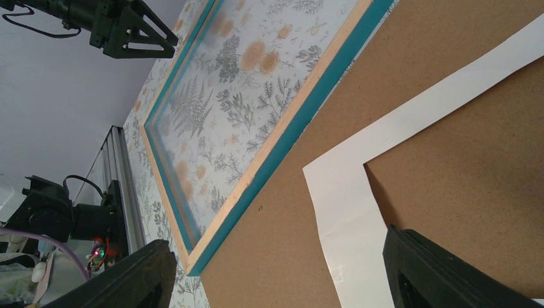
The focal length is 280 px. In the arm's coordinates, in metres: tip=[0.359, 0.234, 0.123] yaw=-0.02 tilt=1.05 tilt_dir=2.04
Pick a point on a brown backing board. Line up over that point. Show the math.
Brown backing board: at (458, 179)
Going straight down, the gripper lands at: (390, 265)
Gap right in the picture ≈ 0.046 m
Gap up in the picture ≈ 0.044 m
Picture right, in the arm's axes = (cos(yaw), sin(yaw)) = (cos(-0.02), sin(-0.02)) = (1.000, -0.020)
Picture up, in the arm's axes = (-sin(yaw), cos(yaw)) = (0.020, 1.000)
Move = gap right * picture right + gap up * picture up = 0.046 * (1.000, -0.020) + 0.044 * (0.020, 1.000) = (0.047, 0.043) m
Target = tip + move = (0.359, 0.234) + (0.047, 0.043) = (0.406, 0.277) m
Distance to move = sqrt(0.047^2 + 0.043^2) = 0.064 m
Already lined up (within 0.02 m)? 0.064 >= 0.02, so no
